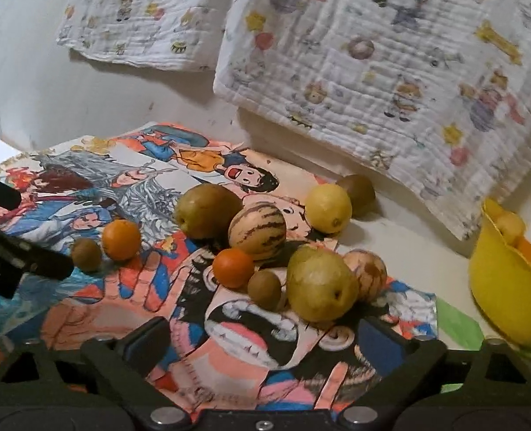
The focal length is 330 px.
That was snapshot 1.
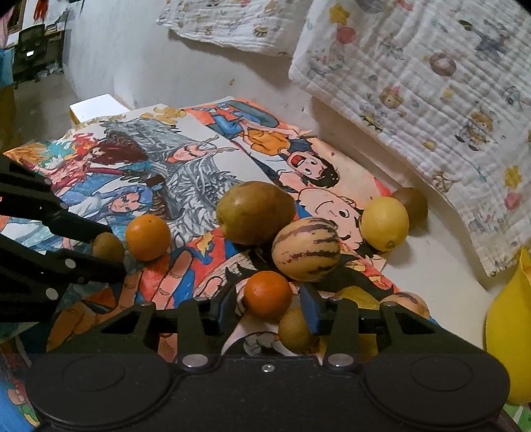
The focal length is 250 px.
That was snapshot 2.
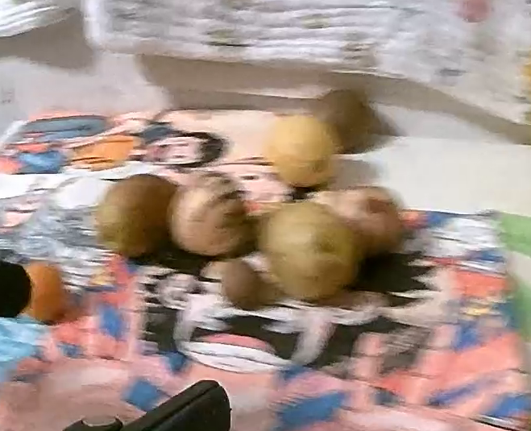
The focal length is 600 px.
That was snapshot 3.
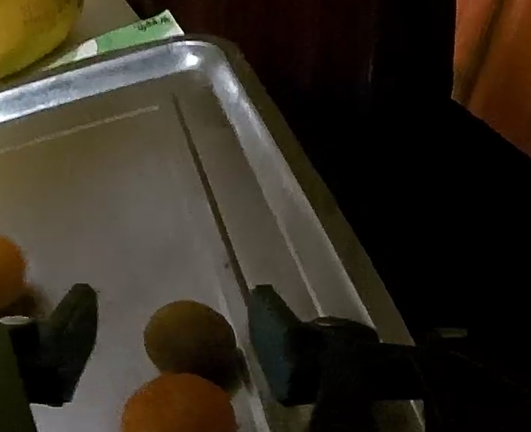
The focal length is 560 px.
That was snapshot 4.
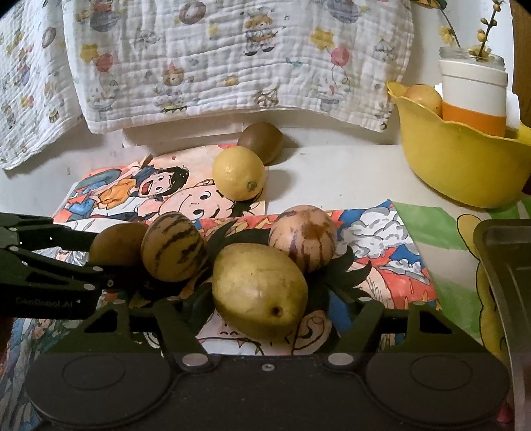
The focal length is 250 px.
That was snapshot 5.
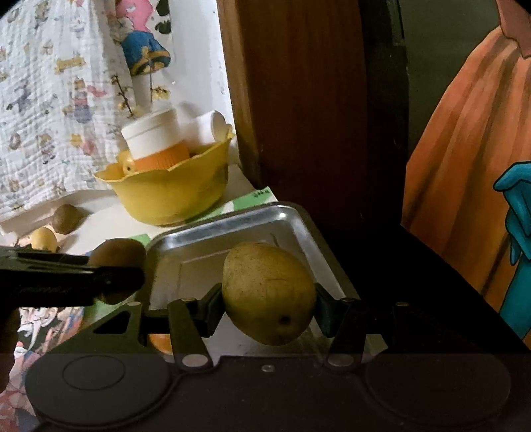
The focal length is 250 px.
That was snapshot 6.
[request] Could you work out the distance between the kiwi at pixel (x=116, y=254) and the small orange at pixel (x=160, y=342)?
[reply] 7.6 centimetres
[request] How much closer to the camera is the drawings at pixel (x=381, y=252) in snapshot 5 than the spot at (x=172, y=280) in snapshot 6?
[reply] 6.4 centimetres
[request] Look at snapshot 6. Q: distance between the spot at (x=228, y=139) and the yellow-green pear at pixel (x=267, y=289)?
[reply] 22.7 centimetres
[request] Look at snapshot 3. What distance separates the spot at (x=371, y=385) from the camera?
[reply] 27.9 centimetres
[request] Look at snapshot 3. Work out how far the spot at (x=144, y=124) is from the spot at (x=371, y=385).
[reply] 42.1 centimetres
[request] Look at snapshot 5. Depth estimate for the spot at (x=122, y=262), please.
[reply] 16.2 centimetres
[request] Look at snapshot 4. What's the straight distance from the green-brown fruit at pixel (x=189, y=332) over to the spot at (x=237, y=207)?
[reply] 8.0 centimetres
